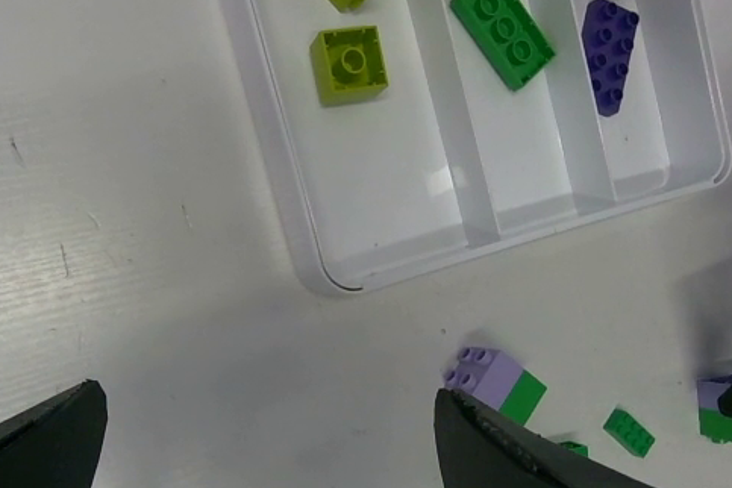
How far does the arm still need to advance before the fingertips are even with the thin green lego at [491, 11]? 10.9 in.
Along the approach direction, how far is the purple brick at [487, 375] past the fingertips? 4.2 in.
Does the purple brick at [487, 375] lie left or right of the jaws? Right.
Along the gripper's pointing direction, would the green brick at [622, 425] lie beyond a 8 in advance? No.
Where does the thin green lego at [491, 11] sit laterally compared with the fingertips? 4.6 in to the right.
